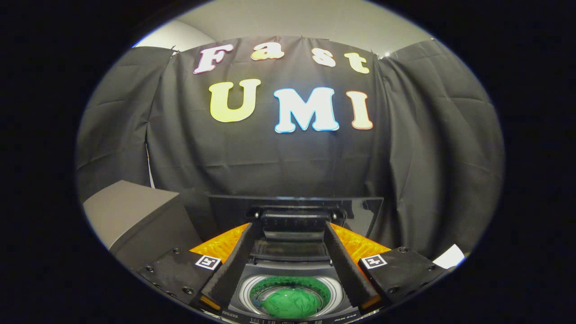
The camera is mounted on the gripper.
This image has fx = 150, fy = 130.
Find the distance between the surface at x=297, y=179 and the camera. I need it in metres.
~0.841 m.
Need the camera-distance difference: the surface at x=386, y=85 minus the surface at x=178, y=105. I need it in metres.
~0.100 m.
What depth does the camera see the surface at x=249, y=102 at, in metres?
~0.769 m.
From where this photo was taken, how far away is the surface at x=371, y=131, in metres?
~0.829 m.
